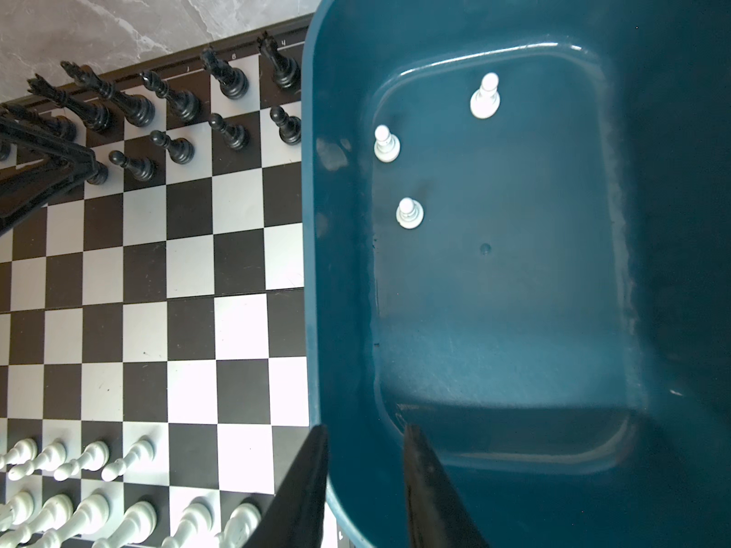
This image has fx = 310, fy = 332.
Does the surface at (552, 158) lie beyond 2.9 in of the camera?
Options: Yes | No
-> Yes
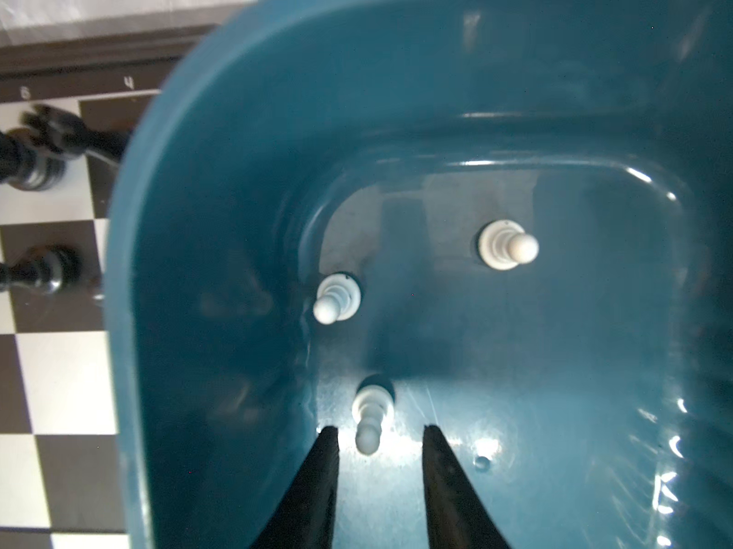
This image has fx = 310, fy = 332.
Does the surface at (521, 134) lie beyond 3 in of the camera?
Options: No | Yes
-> Yes
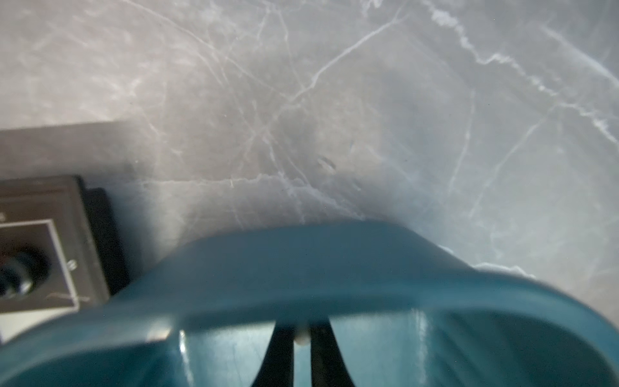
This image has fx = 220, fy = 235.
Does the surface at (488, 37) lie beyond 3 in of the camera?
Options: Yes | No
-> Yes
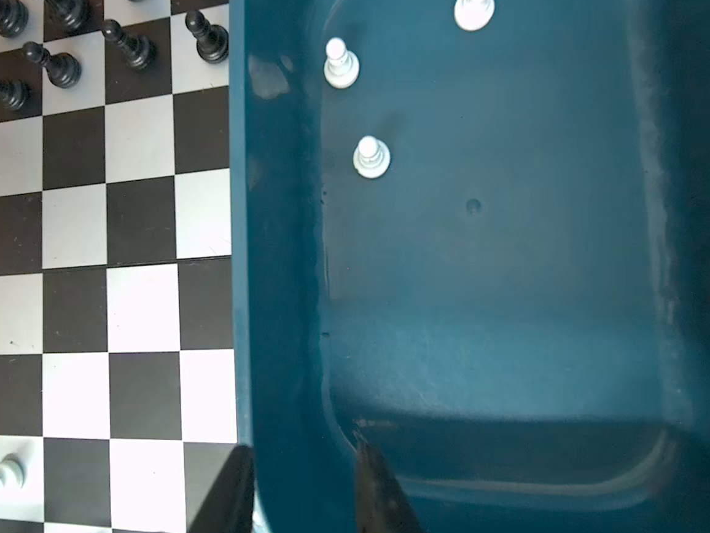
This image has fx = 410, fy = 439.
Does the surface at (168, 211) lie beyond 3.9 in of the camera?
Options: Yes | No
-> Yes
